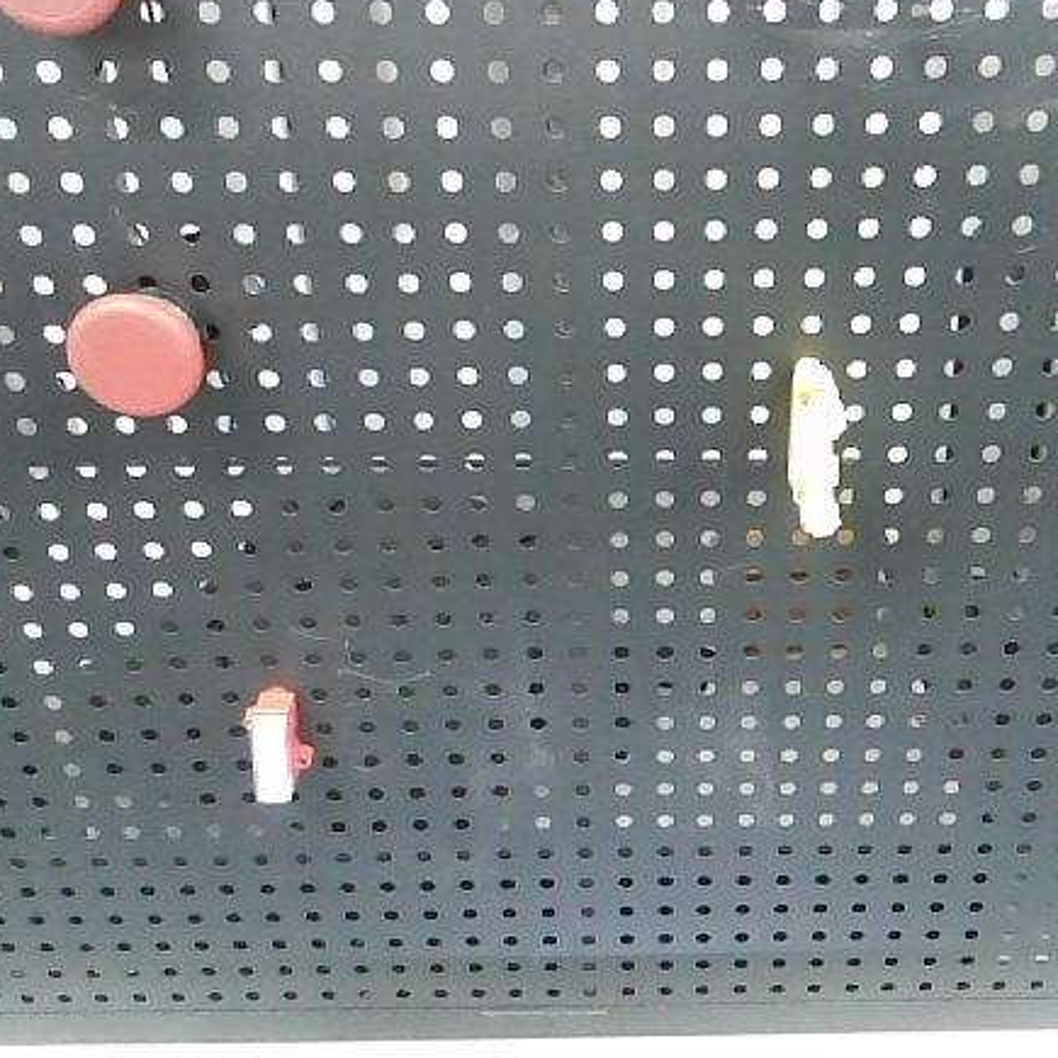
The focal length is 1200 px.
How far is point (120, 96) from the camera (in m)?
0.345
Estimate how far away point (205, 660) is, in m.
0.433
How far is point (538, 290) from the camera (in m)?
0.374
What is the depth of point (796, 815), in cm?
47.0
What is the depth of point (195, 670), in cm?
43.5
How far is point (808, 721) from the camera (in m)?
0.449
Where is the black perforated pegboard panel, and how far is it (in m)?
(463, 460), 0.400 m
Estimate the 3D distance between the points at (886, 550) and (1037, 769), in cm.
11.8
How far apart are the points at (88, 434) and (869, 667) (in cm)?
28.1
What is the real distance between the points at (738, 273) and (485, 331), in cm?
8.2
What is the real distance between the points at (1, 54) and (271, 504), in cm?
15.4
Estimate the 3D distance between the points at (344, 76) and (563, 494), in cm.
14.9
